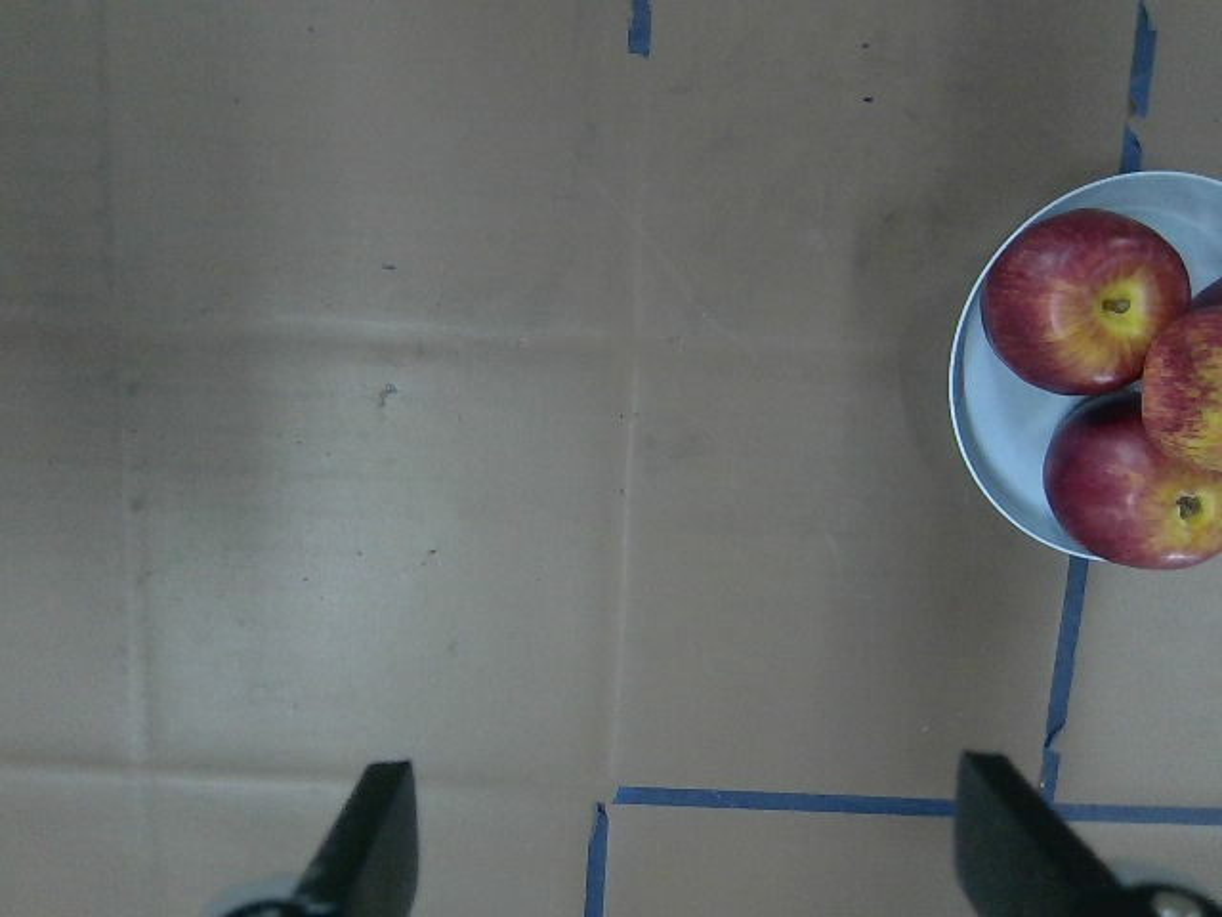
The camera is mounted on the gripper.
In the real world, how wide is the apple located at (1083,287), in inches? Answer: 2.8
